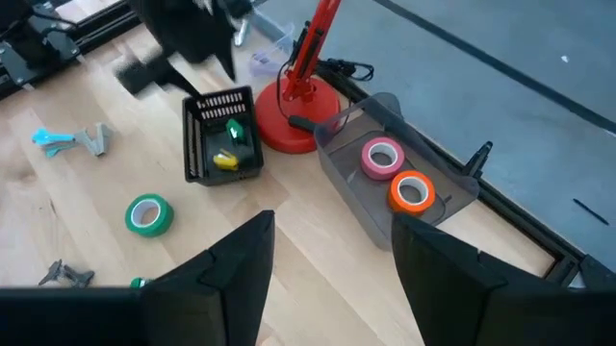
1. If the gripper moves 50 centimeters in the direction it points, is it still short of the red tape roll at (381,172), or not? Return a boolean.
False
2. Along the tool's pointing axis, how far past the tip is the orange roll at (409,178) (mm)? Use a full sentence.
Looking down the gripper's axis, the fingertips are behind the orange roll at (409,178) by 321 millimeters.
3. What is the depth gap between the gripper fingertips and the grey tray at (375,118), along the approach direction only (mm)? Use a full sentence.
The approach-axis offset between the TCP and the grey tray at (375,118) is 410 millimeters.
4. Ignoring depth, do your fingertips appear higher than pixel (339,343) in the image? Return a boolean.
True.
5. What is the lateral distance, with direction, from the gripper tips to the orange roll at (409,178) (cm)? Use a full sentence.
Taken left-right from the claw, the orange roll at (409,178) is located 13.6 centimeters right.
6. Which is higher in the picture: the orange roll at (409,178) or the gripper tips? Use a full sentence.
In the picture, the orange roll at (409,178) appears higher than the gripper tips.
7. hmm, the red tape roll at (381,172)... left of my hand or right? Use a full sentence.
To center on the red tape roll at (381,172), the arm must translate right.
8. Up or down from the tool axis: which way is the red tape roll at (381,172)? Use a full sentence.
In gripper coordinates, pointing straight at the red tape roll at (381,172) requires the gripper to move down.
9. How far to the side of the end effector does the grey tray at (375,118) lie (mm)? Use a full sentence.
Centering the tool tip on the grey tray at (375,118) calls for a sideways translation of 100 millimeters right.
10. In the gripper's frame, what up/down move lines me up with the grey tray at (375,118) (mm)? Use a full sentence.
The up/down move of the end effector in its own frame that lines it up with the grey tray at (375,118) is 42 millimeters down.
